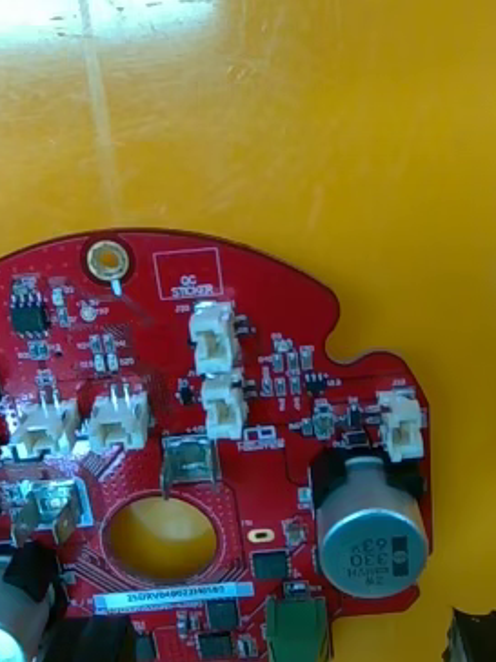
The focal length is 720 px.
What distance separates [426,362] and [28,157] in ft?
0.24

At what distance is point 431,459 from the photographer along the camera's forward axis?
12.6cm

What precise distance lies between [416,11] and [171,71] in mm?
40

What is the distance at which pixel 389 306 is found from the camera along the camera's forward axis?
0.12m

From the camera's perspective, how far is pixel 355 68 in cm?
11.1

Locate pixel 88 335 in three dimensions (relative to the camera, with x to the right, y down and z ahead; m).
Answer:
(-0.025, 0.001, 0.113)

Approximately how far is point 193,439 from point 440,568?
0.05 meters

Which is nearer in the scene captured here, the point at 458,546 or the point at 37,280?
the point at 37,280

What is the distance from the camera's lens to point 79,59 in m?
0.11

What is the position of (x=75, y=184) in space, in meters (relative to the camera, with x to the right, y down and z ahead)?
(-0.028, -0.024, 0.117)

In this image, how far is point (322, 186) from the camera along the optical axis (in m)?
0.12

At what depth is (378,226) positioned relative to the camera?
0.382 feet

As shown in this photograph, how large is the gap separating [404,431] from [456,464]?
20 mm

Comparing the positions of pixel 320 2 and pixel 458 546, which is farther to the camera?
pixel 458 546

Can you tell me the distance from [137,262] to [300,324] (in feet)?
0.09

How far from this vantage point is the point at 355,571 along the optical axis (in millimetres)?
110

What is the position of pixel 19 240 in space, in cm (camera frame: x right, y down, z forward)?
(-3.8, -1.5, 12.0)

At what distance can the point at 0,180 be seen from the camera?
0.12m

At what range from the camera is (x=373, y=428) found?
0.12 meters

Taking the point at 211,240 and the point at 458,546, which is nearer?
the point at 211,240

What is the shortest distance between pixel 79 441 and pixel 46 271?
0.03m
